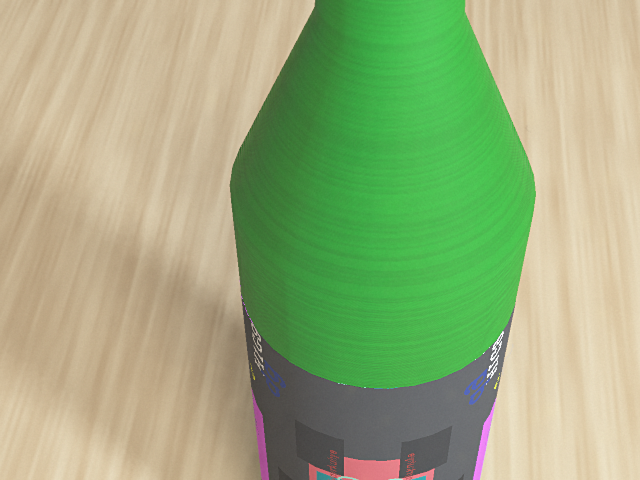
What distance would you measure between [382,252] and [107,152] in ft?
1.08

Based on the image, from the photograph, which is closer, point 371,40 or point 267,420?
point 371,40

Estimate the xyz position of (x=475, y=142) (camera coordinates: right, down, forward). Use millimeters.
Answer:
(34, -21, 235)

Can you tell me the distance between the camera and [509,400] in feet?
1.45

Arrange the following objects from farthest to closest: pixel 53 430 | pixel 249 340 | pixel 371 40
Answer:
1. pixel 53 430
2. pixel 249 340
3. pixel 371 40

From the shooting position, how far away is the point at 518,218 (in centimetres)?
25.3

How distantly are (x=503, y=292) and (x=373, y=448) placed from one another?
6.1cm

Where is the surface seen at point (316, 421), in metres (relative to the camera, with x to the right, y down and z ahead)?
(-0.001, 0.049, 0.290)

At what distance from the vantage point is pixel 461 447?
0.31 meters

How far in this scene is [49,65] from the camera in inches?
23.12

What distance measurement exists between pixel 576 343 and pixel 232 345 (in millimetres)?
148

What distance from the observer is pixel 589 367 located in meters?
0.45

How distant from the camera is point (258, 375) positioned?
30.2 centimetres

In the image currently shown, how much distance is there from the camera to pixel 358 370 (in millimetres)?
265

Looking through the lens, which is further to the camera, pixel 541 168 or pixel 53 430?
pixel 541 168

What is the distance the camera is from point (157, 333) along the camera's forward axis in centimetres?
46.8

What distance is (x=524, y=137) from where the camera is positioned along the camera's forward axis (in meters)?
0.55

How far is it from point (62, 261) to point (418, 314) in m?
0.28

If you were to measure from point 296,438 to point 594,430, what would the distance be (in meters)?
0.18

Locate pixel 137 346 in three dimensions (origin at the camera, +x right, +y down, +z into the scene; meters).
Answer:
(-0.079, 0.046, 0.463)

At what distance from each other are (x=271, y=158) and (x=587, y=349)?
257 millimetres

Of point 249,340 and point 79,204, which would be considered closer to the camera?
point 249,340

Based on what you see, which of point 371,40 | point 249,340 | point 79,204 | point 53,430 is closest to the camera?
point 371,40
